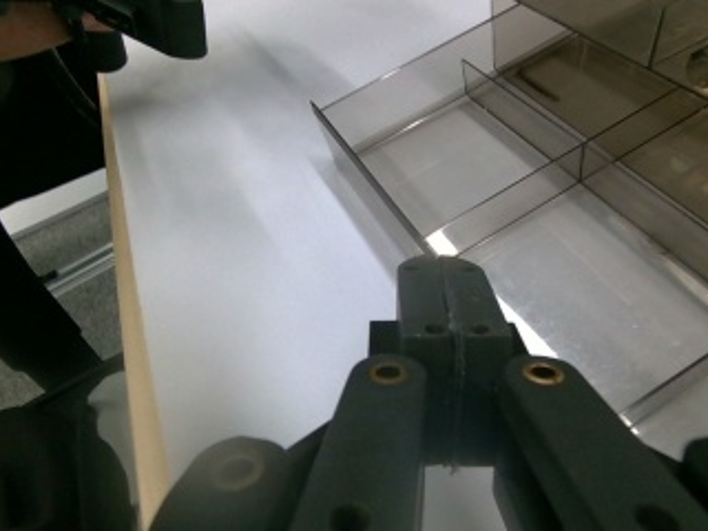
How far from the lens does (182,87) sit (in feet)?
0.965

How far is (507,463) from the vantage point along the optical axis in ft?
0.226

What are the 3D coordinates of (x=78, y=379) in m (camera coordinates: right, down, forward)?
(-0.226, 0.094, 0.415)

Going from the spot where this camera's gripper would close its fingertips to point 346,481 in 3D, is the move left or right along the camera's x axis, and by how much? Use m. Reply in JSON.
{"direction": "left", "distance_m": 0.019}

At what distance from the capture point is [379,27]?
0.899ft

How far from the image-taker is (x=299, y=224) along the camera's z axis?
0.195 metres

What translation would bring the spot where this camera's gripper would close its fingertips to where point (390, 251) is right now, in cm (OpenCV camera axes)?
(-0.5, -1.2, 6.3)

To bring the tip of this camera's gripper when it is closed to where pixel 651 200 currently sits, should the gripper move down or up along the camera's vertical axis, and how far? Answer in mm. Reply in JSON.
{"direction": "up", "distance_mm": 28}

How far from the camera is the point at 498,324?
7.6 centimetres

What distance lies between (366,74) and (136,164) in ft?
0.417

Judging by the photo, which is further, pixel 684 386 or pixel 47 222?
pixel 47 222

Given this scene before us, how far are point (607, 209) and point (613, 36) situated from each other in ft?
0.180

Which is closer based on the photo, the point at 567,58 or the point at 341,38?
the point at 567,58

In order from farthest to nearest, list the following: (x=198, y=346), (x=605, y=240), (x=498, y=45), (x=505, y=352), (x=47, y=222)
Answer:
(x=47, y=222)
(x=498, y=45)
(x=198, y=346)
(x=605, y=240)
(x=505, y=352)

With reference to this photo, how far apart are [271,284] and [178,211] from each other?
2.78 inches

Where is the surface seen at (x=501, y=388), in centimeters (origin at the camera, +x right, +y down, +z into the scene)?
(2.1, 1.8, 6.7)

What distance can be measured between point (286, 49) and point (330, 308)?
0.623ft

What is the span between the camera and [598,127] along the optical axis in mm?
180

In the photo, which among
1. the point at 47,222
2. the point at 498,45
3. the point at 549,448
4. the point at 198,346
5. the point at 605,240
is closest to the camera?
the point at 549,448

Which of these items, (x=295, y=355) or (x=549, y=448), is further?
(x=295, y=355)

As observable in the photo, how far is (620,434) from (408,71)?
216mm

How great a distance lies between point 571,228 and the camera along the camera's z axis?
157 millimetres

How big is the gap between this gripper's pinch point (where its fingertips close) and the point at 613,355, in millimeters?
60

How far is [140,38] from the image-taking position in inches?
6.95

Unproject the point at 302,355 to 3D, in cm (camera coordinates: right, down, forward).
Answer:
(-1.7, 2.9, 15.8)

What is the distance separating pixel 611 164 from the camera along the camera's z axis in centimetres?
16.7

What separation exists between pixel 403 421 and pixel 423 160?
0.503 ft
